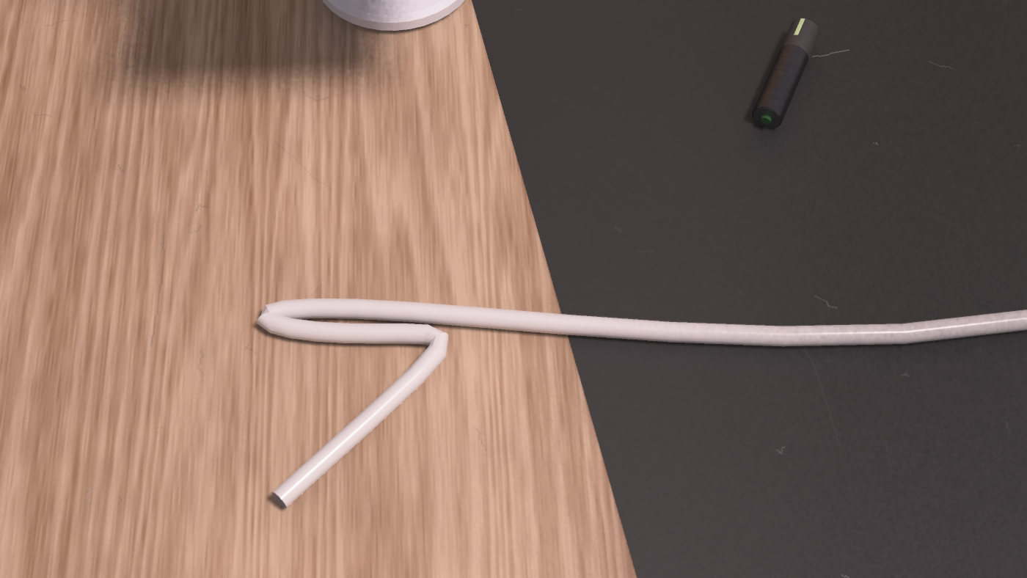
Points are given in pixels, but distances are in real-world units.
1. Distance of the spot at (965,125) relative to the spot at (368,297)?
21.1 centimetres
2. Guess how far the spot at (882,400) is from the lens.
45.0 centimetres
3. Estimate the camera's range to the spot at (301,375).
45.8 centimetres
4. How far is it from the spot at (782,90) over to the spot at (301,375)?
18.7 centimetres
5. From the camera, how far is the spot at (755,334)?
45.7 centimetres
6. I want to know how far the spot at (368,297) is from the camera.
47.4 centimetres
